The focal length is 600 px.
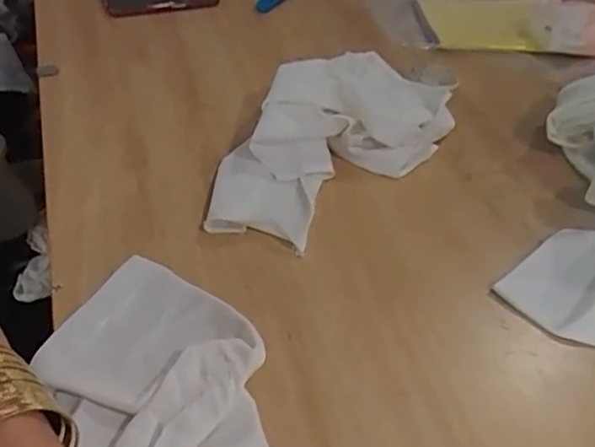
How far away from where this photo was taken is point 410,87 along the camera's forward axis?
2.329ft

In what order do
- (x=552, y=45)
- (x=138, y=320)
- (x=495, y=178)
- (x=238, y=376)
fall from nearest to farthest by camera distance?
1. (x=238, y=376)
2. (x=138, y=320)
3. (x=495, y=178)
4. (x=552, y=45)

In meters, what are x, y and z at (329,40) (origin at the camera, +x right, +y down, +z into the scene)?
(0.054, -0.310, 1.019)

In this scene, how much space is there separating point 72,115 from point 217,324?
362mm

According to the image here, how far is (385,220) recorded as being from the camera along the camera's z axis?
0.617 metres

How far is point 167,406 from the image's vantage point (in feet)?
1.378

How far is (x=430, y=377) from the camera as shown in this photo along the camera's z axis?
0.489 metres

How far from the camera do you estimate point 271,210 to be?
580 mm

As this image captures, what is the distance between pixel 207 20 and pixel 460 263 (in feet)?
1.810

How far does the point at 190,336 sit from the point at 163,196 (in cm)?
18.2

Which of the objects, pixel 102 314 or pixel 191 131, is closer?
pixel 102 314

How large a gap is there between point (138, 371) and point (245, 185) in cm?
22.0

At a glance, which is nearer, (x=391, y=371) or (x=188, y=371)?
(x=188, y=371)

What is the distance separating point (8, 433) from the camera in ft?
0.757

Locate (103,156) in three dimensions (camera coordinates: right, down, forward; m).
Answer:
(-0.210, -0.073, 0.650)

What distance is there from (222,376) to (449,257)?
256 millimetres

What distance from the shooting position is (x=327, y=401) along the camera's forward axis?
0.470 meters

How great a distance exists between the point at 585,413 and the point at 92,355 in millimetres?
388

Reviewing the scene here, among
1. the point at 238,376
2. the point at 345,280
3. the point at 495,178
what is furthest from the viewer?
the point at 495,178

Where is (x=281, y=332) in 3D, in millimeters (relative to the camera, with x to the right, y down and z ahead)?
(-13, 92, 505)

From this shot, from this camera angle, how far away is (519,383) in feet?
1.599

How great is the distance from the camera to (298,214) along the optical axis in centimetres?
59.1
